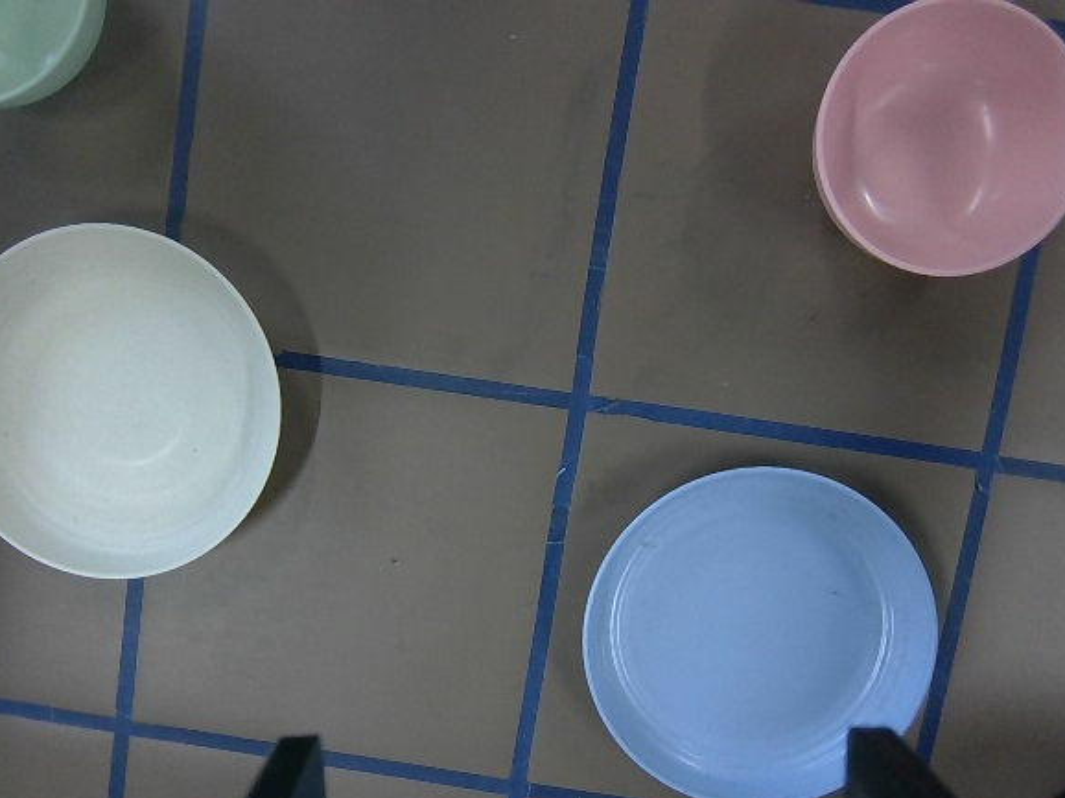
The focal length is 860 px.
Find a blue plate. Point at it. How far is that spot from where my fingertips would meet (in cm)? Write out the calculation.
Where the fingertips would meet: at (579, 751), depth ≈ 16.0 cm
Blue plate: at (761, 636), depth ≈ 51.1 cm
Ahead = object depth − fingertip depth = 51.1 − 16.0 = 35.1 cm
Right of the fingertips ≈ 13.5 cm
Down from the fingertips ≈ 5.8 cm
Total distance = √(ahead² + right² + down²) = √(35.1² + 13.5² + 5.8²) = 38.1 cm
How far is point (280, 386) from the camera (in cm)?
50.5
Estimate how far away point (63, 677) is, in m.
0.532
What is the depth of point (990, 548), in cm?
50.3
